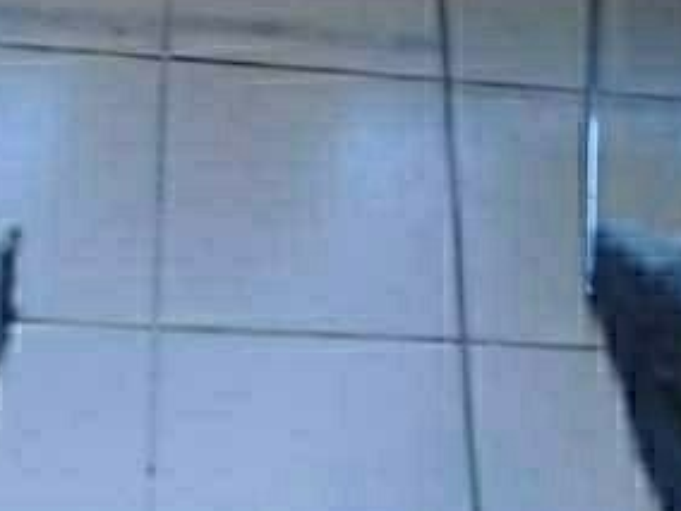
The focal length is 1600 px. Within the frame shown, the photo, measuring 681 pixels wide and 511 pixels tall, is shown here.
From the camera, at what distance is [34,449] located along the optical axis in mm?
1328

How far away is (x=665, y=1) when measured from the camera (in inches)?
63.38

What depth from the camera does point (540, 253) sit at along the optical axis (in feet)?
4.89

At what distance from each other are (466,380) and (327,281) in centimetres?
15.3

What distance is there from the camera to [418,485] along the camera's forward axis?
1.38 meters

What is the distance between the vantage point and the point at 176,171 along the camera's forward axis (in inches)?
57.14

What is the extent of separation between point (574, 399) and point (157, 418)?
376 mm

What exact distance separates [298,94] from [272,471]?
1.209 ft

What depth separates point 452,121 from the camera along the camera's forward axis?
1523 mm

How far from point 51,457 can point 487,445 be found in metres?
0.38

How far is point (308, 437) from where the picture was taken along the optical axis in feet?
4.51

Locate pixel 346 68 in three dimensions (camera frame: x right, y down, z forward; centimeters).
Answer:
(0.6, -18.1, 152.5)

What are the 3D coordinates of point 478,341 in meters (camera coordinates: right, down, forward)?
(0.125, 0.078, 1.444)

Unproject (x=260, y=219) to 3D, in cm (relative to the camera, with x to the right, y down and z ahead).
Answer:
(-7.3, -3.3, 144.8)

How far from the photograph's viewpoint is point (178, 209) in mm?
1437

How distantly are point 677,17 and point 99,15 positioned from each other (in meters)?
0.58

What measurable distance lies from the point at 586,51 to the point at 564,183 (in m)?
0.15

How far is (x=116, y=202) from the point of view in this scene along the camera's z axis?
4.687 feet
